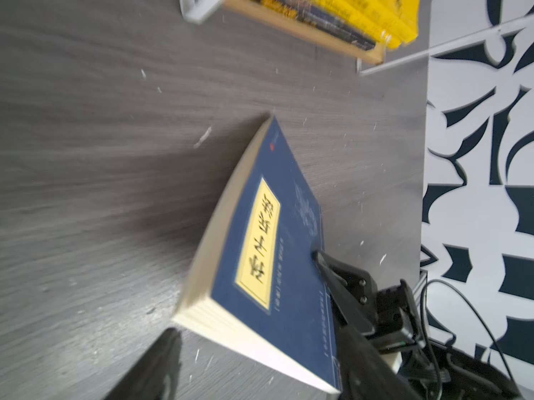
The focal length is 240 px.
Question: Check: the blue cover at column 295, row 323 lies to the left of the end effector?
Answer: nope

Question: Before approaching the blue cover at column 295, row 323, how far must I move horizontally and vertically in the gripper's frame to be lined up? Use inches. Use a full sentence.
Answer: The alignment correction needed for the blue cover at column 295, row 323 in the gripper's own frame is 1.0 in to the right and 1.9 in down.

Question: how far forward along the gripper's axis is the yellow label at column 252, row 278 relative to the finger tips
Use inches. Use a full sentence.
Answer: The forward offset of the yellow label at column 252, row 278 from the gripper's fingertips along the gripper's axis is 1.7 in.

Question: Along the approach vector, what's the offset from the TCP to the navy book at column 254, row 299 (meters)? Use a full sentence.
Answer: Ignoring sideways offset, the navy book at column 254, row 299 is ahead of the fingertips along the approach axis by 0.035 m.

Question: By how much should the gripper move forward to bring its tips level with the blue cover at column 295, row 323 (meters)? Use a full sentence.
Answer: The forward offset of the blue cover at column 295, row 323 from the gripper's fingertips along the gripper's axis is 0.048 m.

